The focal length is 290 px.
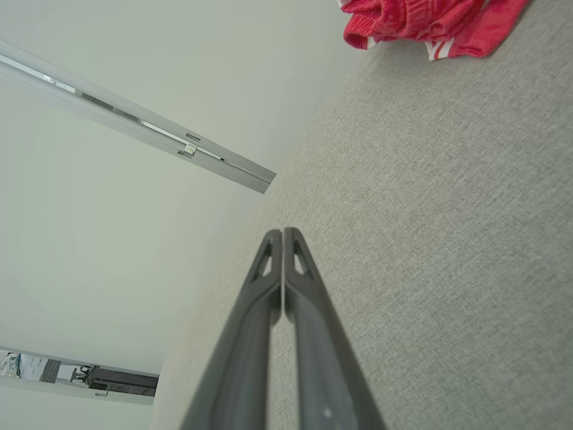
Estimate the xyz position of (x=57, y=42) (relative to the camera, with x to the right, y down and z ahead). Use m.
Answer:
(-0.468, -0.352, 0.561)

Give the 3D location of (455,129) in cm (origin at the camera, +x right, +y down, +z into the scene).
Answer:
(10.7, -5.5, 19.1)

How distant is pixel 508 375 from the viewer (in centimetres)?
12.7

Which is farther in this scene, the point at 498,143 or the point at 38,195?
the point at 38,195

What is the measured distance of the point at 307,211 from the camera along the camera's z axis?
307mm

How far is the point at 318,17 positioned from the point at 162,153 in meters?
0.476

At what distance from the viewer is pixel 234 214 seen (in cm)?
86.1

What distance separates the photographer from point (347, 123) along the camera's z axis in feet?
1.021

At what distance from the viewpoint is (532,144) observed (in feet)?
0.488

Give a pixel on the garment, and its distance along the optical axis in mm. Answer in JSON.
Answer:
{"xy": [421, 24], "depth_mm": 198}

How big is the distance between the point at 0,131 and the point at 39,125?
0.091m

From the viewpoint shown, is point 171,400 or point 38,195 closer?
point 171,400

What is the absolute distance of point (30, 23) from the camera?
53.4 cm

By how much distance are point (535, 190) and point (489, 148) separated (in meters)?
0.036

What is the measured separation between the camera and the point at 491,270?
14.5cm

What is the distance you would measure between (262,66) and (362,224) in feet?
1.823

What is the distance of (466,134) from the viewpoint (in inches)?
7.18

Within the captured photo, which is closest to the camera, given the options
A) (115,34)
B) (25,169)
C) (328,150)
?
(328,150)
